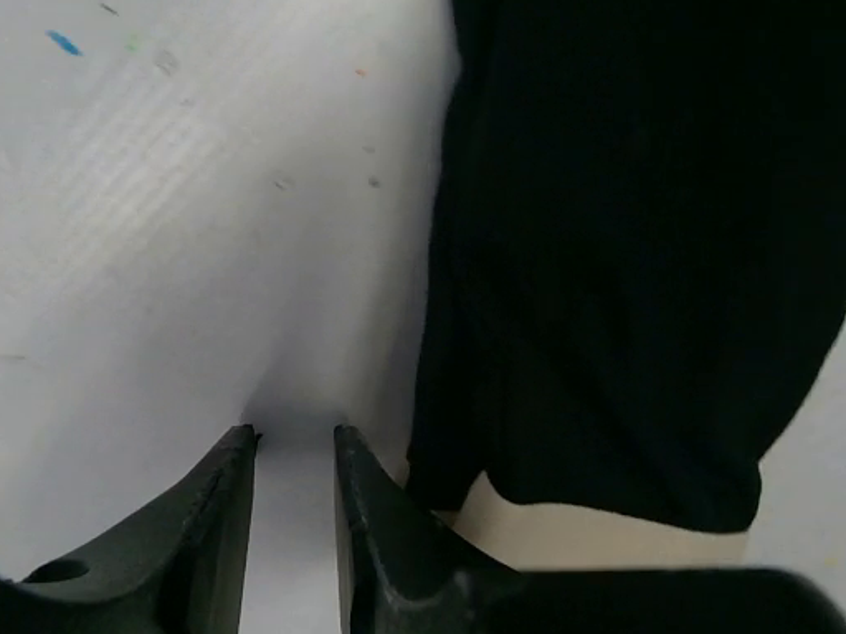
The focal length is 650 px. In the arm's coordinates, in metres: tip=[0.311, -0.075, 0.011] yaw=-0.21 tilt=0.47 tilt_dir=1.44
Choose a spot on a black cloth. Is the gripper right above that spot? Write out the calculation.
Black cloth: pixel (640, 250)
Where the gripper would land: (298, 425)
Error right in the image ~ 0.070 m
Error up in the image ~ 0.045 m
Image right, in the arm's axes = (cos(yaw), sin(yaw)) = (cos(-0.21), sin(-0.21)) = (0.978, -0.208)
Image up, in the arm's axes = (-sin(yaw), cos(yaw)) = (0.208, 0.978)
Move = error right * image right + error up * image up = 0.070 * (0.978, -0.208) + 0.045 * (0.208, 0.978) = (0.078, 0.029) m
Target = tip + move = (0.311, -0.075) + (0.078, 0.029) = (0.389, -0.046) m
Distance to move = sqrt(0.078**2 + 0.029**2) = 0.083 m
Lined up (within 0.02 m)? 0.083 >= 0.02, so no
